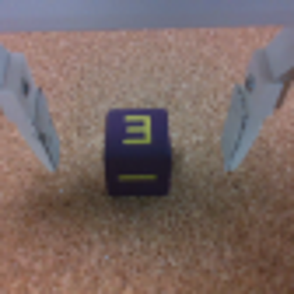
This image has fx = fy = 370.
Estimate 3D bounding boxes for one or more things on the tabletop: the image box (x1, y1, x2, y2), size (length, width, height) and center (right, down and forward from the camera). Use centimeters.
purple cube: [105, 108, 172, 196], [3.5, 3.4, 3.5], [-0.6, 0.4, 20.4] cm

